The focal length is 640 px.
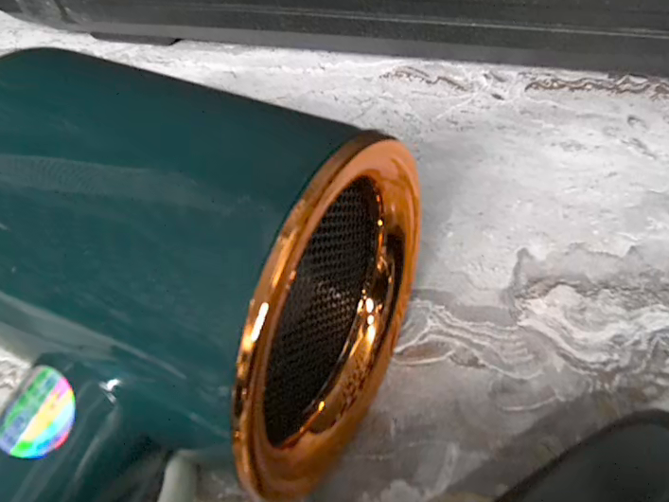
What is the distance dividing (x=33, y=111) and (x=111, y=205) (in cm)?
3.5

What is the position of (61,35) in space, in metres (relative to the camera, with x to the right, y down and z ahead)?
(-0.121, -0.090, 0.285)

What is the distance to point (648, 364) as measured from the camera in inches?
6.33

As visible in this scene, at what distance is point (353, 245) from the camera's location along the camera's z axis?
0.16m

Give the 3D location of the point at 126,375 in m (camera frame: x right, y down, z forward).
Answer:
(-0.039, 0.021, 0.124)

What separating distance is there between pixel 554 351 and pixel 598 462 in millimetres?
38

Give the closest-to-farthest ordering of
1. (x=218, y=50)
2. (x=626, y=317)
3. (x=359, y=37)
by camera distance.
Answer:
(x=626, y=317), (x=359, y=37), (x=218, y=50)

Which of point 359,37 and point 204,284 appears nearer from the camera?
point 204,284

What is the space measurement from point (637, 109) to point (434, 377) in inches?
4.55

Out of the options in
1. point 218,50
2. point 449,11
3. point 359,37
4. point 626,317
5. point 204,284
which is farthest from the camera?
point 218,50

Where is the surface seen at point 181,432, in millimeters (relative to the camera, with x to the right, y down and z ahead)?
(-28, 31, 122)

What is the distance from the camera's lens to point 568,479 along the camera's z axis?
5.21 inches

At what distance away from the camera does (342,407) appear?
15.6 cm

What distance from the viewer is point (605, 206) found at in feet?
0.62

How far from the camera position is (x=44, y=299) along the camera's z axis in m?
0.13

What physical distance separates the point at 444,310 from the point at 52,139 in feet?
0.35

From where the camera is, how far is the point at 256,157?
0.400 feet

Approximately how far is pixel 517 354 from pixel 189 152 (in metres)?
0.10

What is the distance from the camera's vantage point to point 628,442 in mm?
134

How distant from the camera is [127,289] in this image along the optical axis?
0.12 m

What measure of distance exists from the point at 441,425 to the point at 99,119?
0.342 feet

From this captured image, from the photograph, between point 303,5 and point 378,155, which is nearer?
point 378,155

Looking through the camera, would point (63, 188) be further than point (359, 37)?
No
